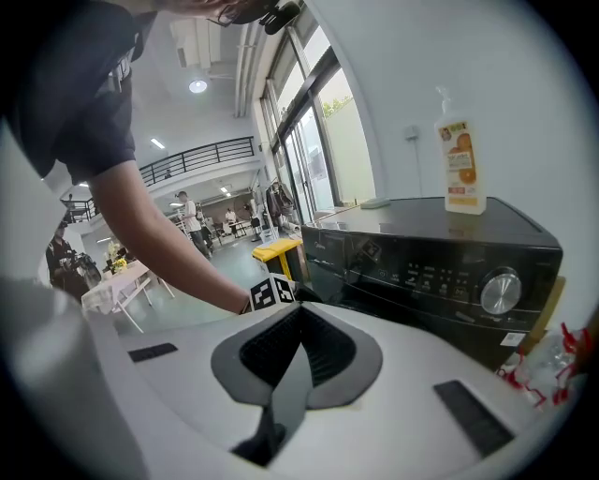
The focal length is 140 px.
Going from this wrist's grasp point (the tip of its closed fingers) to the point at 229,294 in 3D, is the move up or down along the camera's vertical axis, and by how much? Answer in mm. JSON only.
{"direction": "down", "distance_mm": 68}

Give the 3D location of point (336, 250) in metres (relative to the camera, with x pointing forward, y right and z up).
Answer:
(0.353, 0.088, -0.041)

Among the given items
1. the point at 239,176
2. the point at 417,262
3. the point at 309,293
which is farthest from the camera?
the point at 239,176

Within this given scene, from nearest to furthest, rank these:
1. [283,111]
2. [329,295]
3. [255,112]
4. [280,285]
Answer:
[280,285] < [329,295] < [283,111] < [255,112]

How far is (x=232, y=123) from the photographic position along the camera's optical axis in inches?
161.12

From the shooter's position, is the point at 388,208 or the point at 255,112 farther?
the point at 255,112

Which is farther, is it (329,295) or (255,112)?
(255,112)

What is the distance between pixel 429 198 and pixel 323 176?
1961 millimetres

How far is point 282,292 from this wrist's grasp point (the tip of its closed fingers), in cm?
16.6

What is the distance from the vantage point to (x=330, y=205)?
7.739ft

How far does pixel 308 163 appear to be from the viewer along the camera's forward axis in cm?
254.2

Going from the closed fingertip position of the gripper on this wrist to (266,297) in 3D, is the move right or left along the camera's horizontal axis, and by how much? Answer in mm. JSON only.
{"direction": "left", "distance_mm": 59}

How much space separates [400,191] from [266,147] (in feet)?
13.985

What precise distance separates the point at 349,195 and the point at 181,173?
17.208 ft

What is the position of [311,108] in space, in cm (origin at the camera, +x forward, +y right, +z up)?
(184.4, 15.1, 204.4)

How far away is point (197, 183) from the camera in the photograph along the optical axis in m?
4.010

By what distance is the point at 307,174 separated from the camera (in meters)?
2.700

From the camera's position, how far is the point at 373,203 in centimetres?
53.8

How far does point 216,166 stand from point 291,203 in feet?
10.293

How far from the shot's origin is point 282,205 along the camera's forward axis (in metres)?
3.498

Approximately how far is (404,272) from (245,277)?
2196 millimetres

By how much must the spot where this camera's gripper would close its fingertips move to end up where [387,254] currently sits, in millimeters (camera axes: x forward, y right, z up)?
(130, 163, 17)

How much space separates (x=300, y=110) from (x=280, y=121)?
3.764 feet

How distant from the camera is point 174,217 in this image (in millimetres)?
3975

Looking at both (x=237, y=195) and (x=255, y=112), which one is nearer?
(x=255, y=112)

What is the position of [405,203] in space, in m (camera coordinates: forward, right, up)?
(0.486, 0.413, 0.123)

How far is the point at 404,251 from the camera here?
8.20 inches
